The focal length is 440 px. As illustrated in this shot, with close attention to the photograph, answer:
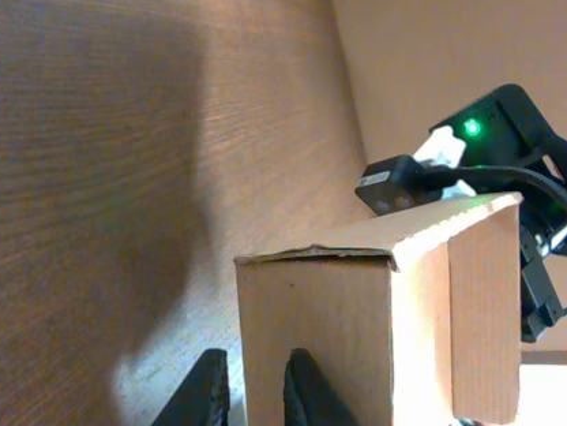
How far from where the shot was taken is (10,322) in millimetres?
165

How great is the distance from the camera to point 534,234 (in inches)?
11.85

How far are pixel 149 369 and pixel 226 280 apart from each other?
0.095m

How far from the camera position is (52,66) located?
0.201 metres

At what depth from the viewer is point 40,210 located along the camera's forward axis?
184 millimetres

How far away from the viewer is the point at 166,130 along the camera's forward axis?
0.903ft

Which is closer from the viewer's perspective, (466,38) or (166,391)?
(166,391)

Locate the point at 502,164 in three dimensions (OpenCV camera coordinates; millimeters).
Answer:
(154, -34, 318)

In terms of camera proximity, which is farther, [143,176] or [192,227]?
[192,227]

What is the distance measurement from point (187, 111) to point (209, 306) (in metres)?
0.132

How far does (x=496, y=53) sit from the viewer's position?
0.717 meters

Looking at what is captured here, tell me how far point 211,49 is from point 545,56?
593mm

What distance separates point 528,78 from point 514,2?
118mm

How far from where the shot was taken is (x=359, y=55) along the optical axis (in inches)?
30.49

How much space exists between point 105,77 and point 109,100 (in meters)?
0.013

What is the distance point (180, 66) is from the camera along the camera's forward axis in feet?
0.989

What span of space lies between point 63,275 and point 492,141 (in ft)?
0.938

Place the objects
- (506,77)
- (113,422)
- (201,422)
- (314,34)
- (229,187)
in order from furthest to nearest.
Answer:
(506,77) → (314,34) → (229,187) → (113,422) → (201,422)

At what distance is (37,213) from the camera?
0.183 meters

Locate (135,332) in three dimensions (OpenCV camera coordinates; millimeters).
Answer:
(-76, 61, 224)

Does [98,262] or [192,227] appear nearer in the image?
[98,262]

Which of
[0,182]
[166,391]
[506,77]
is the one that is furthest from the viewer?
[506,77]

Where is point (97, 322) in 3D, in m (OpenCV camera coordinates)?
(-0.087, 0.051, 0.203)
